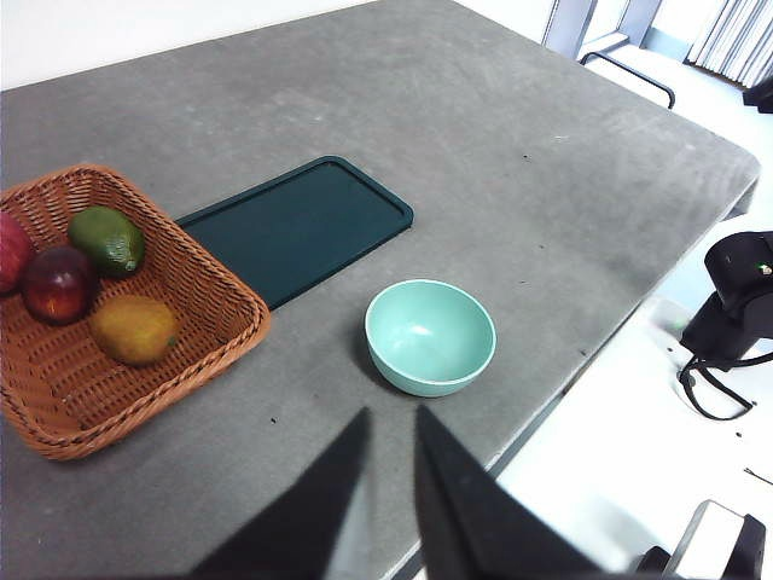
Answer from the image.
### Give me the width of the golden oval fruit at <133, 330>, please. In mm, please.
Close to 66 mm.

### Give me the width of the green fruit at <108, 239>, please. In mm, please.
Close to 49 mm.

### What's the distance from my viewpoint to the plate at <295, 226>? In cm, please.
It's 63.3 cm away.

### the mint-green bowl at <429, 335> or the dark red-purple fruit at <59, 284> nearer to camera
Going with the dark red-purple fruit.

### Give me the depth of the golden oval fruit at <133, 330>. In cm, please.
Approximately 44.4 cm.

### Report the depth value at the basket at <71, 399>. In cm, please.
Somewhere near 44.4 cm.

